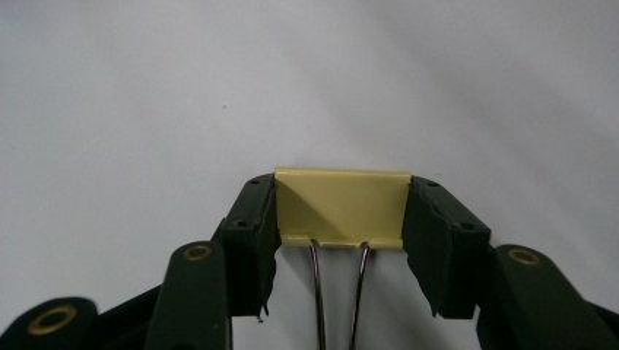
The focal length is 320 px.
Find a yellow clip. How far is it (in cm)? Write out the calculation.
Pixel: (340, 206)
Endpoints: (340, 247), (343, 171)
Apparent span = √((343 - 340)² + (247 - 171)²) = 76 px
Actual span ≈ 2.2 cm
Distance = focal length × actual span / apparent span = 320 × 2.2 / 76 = 9.3 cm
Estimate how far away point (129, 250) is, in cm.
12.3
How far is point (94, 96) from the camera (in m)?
0.14
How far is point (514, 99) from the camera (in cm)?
11.7
